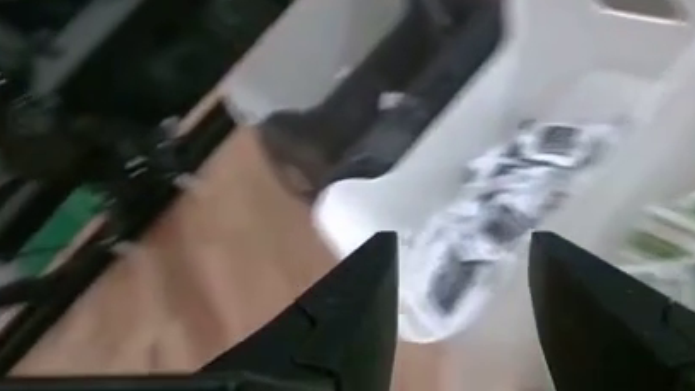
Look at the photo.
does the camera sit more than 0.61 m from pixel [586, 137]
No.
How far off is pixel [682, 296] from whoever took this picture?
I'd say 0.173 m.
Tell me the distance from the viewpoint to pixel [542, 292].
0.093 m, roughly.
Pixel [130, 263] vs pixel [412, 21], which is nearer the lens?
Pretty sure it's pixel [412, 21].
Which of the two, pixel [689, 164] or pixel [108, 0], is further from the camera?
Pixel [108, 0] is the more distant one.
